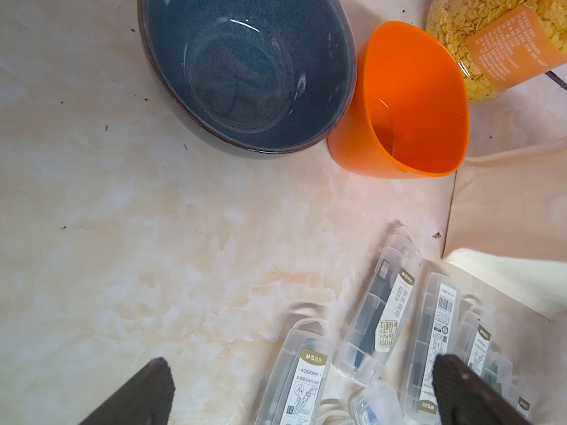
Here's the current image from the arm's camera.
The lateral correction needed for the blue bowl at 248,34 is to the left.
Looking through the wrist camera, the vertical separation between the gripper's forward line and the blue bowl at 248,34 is 9.9 cm up.
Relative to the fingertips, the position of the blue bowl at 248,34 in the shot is higher.
